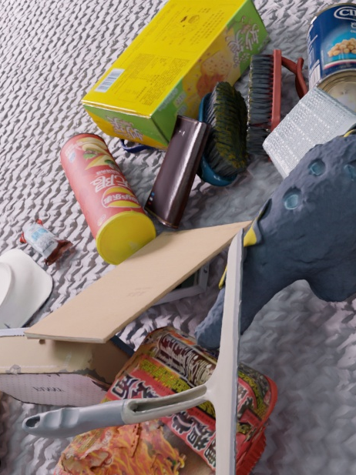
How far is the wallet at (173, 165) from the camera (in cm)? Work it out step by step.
Edge pixels: (194, 118), (159, 222)
True span across the line of sight: about 12.6 cm
Apparent span = sqrt((194 - 159)^2 + (222 - 118)^2) = 110 px
Focal length: about 710 px
Depth = focal length * true span / apparent span = 710 * 12.6 / 110 = 81.3 cm
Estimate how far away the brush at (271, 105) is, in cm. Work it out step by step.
Edge pixels: (269, 54), (266, 157)
True span across the line of sight: about 11.7 cm
Apparent span = sqrt((269 - 266)^2 + (157 - 54)^2) = 103 px
Depth = focal length * true span / apparent span = 710 * 11.7 / 103 = 80.7 cm
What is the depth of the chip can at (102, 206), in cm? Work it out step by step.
Edge pixels: (66, 140), (134, 253)
True span across the line of sight: about 16.5 cm
Apparent span = sqrt((134 - 66)^2 + (253 - 140)^2) = 132 px
Depth = focal length * true span / apparent span = 710 * 16.5 / 132 = 88.8 cm
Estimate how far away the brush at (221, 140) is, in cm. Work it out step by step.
Edge pixels: (224, 81), (223, 186)
True span across the line of sight: about 12.2 cm
Apparent span = sqrt((224 - 223)^2 + (186 - 81)^2) = 105 px
Depth = focal length * true span / apparent span = 710 * 12.2 / 105 = 82.5 cm
